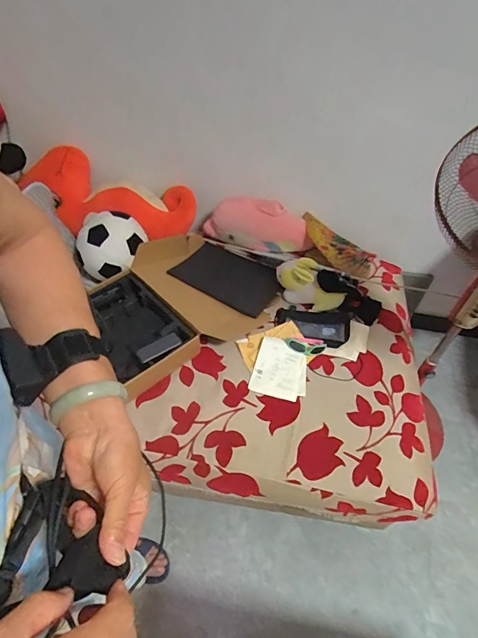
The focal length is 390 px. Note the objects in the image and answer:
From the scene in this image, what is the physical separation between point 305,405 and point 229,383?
22.0 cm

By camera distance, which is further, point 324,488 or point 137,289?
point 137,289

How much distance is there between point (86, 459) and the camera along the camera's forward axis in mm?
345

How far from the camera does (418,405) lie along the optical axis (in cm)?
112.3

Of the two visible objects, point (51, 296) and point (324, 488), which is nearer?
point (51, 296)

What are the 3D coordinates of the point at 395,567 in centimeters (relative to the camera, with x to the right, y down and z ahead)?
(48.9, 77.8, 120.7)

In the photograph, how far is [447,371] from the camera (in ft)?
5.343

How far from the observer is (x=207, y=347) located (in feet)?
3.779

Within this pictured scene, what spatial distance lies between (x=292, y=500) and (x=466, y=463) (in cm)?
81.3

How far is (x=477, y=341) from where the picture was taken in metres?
1.780

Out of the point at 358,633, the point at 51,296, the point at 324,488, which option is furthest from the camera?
the point at 358,633

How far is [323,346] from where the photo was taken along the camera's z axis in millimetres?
1166

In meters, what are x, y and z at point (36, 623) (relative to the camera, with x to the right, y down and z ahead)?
(-0.135, 0.202, 0.257)

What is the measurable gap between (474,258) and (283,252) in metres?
0.667

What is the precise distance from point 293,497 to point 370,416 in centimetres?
30.0

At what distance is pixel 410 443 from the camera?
1.019 metres

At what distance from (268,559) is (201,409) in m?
0.565

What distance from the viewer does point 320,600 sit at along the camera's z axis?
3.755 feet

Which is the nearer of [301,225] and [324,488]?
[324,488]

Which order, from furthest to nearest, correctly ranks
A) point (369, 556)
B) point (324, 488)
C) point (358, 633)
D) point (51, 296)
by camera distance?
point (369, 556) > point (358, 633) > point (324, 488) > point (51, 296)

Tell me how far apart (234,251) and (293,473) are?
79.8 centimetres

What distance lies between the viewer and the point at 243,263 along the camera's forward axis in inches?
55.10

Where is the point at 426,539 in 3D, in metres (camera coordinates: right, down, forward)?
(0.610, 0.715, 1.254)
